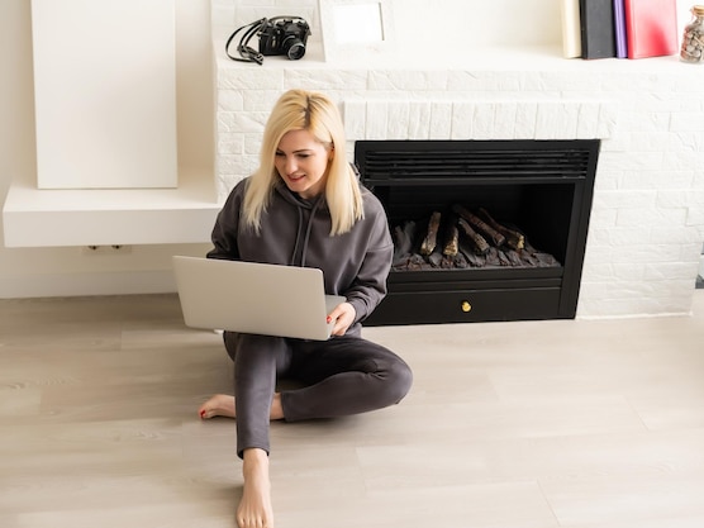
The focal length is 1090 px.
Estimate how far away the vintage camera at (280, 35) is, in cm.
316.0
